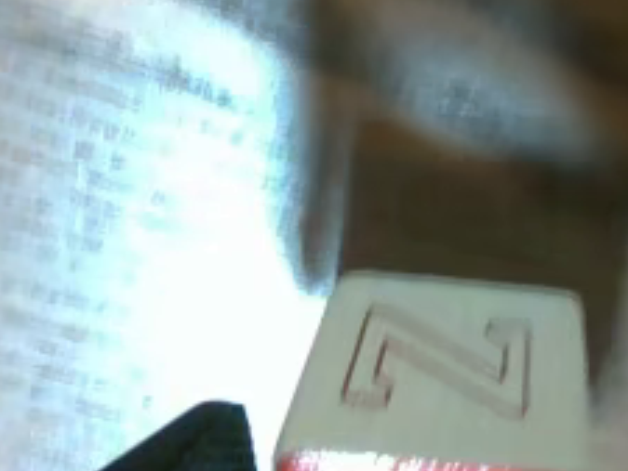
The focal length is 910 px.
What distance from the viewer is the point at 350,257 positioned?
111 millimetres

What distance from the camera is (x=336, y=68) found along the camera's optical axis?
99mm

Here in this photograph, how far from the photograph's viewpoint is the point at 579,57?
92 mm

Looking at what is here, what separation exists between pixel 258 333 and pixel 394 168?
29 millimetres

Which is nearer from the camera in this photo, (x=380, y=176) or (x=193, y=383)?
(x=380, y=176)

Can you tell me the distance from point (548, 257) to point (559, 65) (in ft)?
0.08

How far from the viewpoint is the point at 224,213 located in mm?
111

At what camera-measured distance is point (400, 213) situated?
10.6 centimetres

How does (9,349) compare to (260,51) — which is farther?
(9,349)

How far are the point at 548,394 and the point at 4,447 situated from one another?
0.260 ft

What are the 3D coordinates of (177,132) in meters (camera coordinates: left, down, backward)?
(0.015, -0.012, -0.107)

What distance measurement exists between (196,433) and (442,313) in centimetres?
2.9

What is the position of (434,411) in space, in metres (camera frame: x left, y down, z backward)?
(-0.012, 0.017, -0.089)

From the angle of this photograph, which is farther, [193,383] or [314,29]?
[193,383]

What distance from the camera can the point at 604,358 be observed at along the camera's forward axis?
11.1cm

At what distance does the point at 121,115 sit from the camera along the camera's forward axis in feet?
0.35

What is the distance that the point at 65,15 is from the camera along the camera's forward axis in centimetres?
10.3

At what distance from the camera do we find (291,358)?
0.12 m

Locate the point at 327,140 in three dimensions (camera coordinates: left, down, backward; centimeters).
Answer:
(-0.2, -1.1, -10.4)

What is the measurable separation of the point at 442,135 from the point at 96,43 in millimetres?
39
